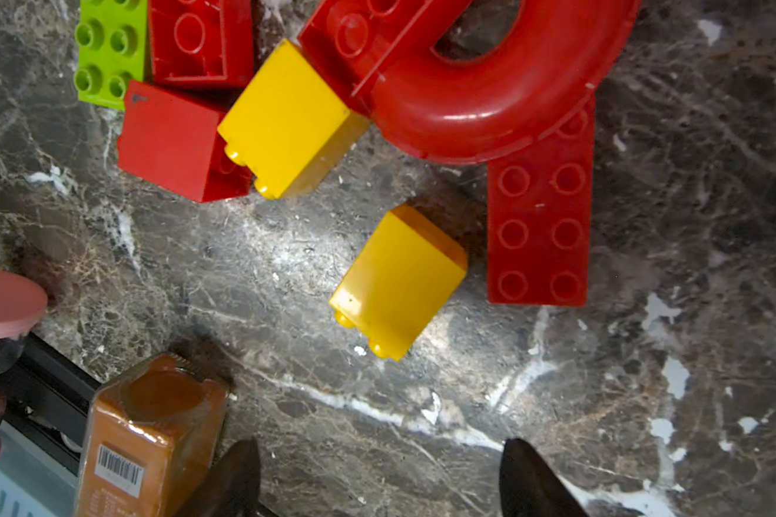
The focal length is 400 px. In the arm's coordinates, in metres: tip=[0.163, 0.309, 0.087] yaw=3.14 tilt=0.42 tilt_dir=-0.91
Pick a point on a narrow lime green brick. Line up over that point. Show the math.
Narrow lime green brick: at (112, 40)
Going straight down, the gripper lands at: (419, 336)
Offset right in the image ≈ -0.115 m
Offset up in the image ≈ 0.112 m
Image right, in the arm's axes = (cos(yaw), sin(yaw)) = (cos(3.14), sin(3.14)) = (-1.000, 0.002)
Image up, in the arm's axes = (-sin(yaw), cos(yaw)) = (-0.002, -1.000)
Move = offset right * image right + offset up * image up = -0.115 * (-1.000, 0.002) + 0.112 * (-0.002, -1.000) = (0.115, -0.112) m
Target = tip + move = (0.163, 0.309) + (0.115, -0.112) = (0.278, 0.197) m
Distance to move = sqrt(0.115^2 + (-0.112)^2) = 0.161 m
Lined up before the move (within 0.02 m)? 0.161 >= 0.02, so no
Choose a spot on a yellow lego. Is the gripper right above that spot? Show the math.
Yellow lego: at (406, 274)
Going straight down, the gripper lands at: (419, 336)
Offset right in the image ≈ 0.001 m
Offset up in the image ≈ 0.033 m
Image right, in the arm's axes = (cos(yaw), sin(yaw)) = (cos(3.14), sin(3.14)) = (-1.000, 0.002)
Image up, in the arm's axes = (-sin(yaw), cos(yaw)) = (-0.002, -1.000)
Move = offset right * image right + offset up * image up = 0.001 * (-1.000, 0.002) + 0.033 * (-0.002, -1.000) = (-0.001, -0.033) m
Target = tip + move = (0.163, 0.309) + (-0.001, -0.033) = (0.162, 0.276) m
Distance to move = sqrt((-0.001)^2 + (-0.033)^2) = 0.033 m
Lined up (within 0.02 m)? 0.033 >= 0.02, so no
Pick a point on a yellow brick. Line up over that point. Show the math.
Yellow brick: at (288, 129)
Going straight down, the gripper lands at: (419, 336)
Offset right in the image ≈ -0.039 m
Offset up in the image ≈ 0.078 m
Image right, in the arm's axes = (cos(yaw), sin(yaw)) = (cos(3.14), sin(3.14)) = (-1.000, 0.002)
Image up, in the arm's axes = (-sin(yaw), cos(yaw)) = (-0.002, -1.000)
Move = offset right * image right + offset up * image up = -0.039 * (-1.000, 0.002) + 0.078 * (-0.002, -1.000) = (0.039, -0.078) m
Target = tip + move = (0.163, 0.309) + (0.039, -0.078) = (0.202, 0.231) m
Distance to move = sqrt(0.039^2 + (-0.078)^2) = 0.087 m
Lined up before the move (within 0.02 m)? 0.087 >= 0.02, so no
